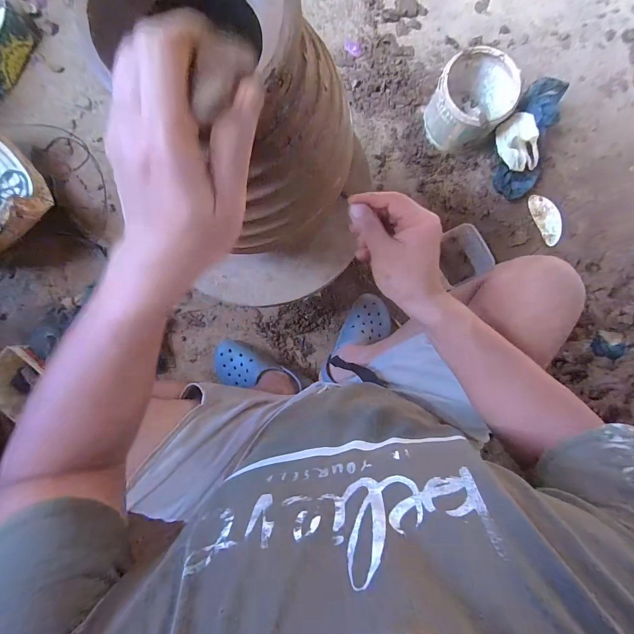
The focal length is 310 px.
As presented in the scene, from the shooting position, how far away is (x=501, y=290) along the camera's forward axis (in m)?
0.491

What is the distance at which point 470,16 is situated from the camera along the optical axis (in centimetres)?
85.5

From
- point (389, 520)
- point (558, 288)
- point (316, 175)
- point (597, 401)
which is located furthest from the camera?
point (597, 401)

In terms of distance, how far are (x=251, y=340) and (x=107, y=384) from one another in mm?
554

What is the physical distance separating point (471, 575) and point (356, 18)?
45.58 inches

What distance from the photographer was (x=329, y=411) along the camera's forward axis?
37.3 cm

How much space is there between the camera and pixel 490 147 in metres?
0.813

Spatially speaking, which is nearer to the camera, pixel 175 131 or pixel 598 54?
pixel 175 131

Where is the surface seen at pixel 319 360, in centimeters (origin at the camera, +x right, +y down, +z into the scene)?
(0.7, 11.1, 81.5)

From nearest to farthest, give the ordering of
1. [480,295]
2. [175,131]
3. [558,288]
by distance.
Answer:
[175,131]
[558,288]
[480,295]

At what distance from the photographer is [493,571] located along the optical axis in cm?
16.9

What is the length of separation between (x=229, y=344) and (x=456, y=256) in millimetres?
621

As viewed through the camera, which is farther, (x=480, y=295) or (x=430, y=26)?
(x=430, y=26)

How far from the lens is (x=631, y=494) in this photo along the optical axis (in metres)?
0.225

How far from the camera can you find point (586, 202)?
33.13 inches

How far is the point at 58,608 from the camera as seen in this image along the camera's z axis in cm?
18.8

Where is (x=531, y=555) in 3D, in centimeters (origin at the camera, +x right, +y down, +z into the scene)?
(11.8, 13.2, 17.4)

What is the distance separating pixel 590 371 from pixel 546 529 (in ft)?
2.328

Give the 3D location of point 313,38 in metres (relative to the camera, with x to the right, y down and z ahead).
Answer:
(-0.003, -0.276, 0.312)

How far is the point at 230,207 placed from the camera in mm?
191

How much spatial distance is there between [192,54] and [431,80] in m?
0.925

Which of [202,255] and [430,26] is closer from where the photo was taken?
[202,255]

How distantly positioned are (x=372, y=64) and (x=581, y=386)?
37.61 inches
